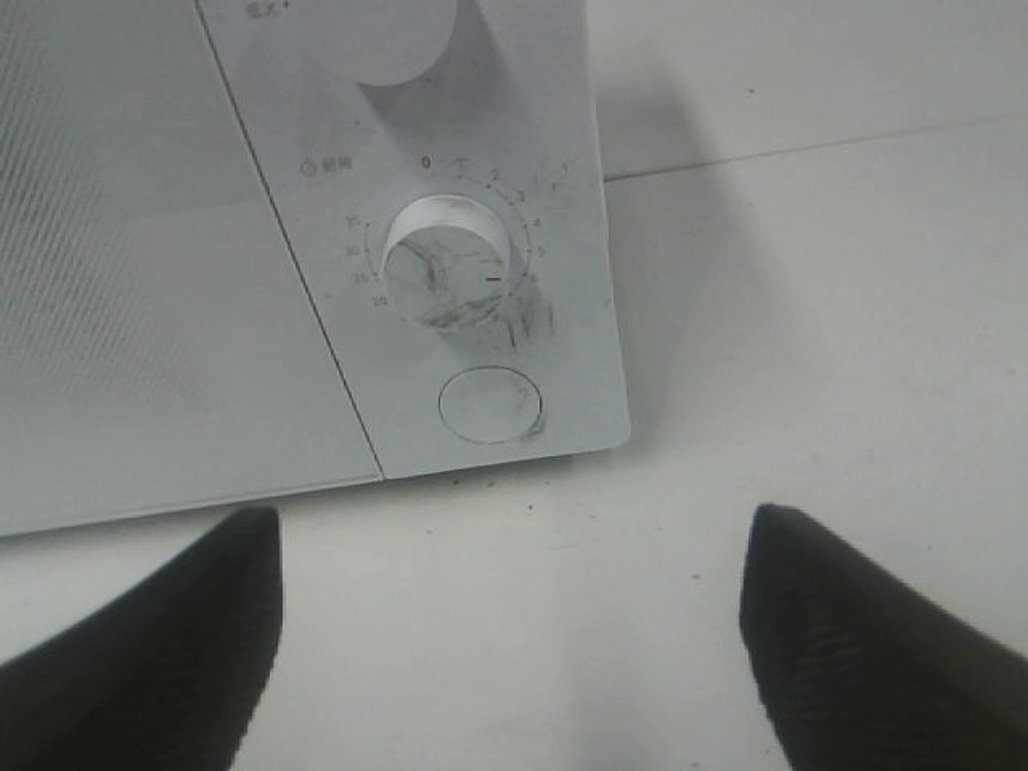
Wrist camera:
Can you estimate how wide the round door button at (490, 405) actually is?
Approximately 3.5cm.
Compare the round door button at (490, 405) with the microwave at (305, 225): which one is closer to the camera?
The microwave is in front.
